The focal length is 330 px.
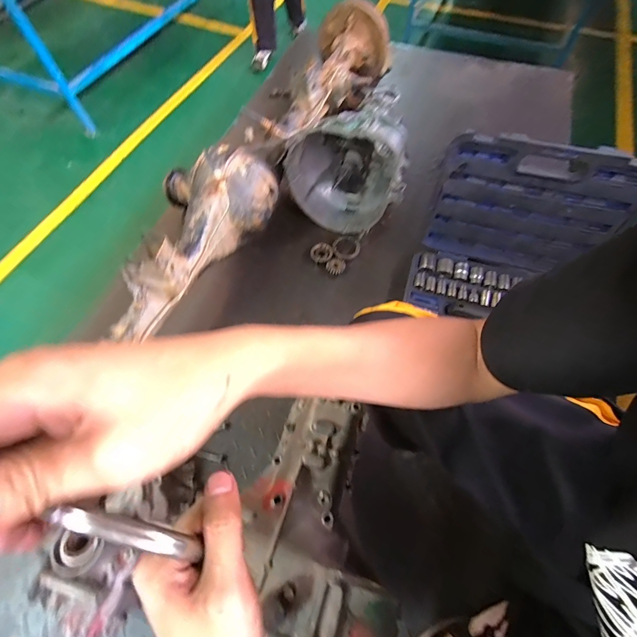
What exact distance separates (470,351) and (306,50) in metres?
1.352

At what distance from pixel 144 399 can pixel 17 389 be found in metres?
0.040

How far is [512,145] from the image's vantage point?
605mm

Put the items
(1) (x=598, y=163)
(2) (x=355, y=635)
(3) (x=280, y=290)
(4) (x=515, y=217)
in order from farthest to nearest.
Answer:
(3) (x=280, y=290) → (4) (x=515, y=217) → (1) (x=598, y=163) → (2) (x=355, y=635)

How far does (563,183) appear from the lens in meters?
0.640

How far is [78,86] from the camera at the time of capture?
210.8 cm

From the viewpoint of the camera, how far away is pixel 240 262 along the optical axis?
854 millimetres

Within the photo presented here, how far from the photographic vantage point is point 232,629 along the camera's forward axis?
0.174m

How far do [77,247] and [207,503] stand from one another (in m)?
1.481

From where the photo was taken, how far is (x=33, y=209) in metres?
1.865

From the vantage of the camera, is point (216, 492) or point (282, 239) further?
point (282, 239)

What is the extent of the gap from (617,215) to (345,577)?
0.795m

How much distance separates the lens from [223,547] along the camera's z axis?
7.30 inches

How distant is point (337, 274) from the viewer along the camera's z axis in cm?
82.7

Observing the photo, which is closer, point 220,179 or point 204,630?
point 204,630

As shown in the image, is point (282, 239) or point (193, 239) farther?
point (282, 239)

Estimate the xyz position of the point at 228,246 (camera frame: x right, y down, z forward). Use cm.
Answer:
(-20.4, -16.4, 74.9)

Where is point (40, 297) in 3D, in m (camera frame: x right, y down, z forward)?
(-1.039, -0.078, 1.233)

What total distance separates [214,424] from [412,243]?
0.794 m

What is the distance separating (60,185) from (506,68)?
2328 mm

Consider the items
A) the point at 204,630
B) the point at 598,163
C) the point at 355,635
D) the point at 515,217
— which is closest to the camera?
the point at 204,630

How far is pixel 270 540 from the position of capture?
0.379m

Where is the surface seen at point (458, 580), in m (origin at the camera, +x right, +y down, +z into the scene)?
(0.239, 0.447, 0.564)
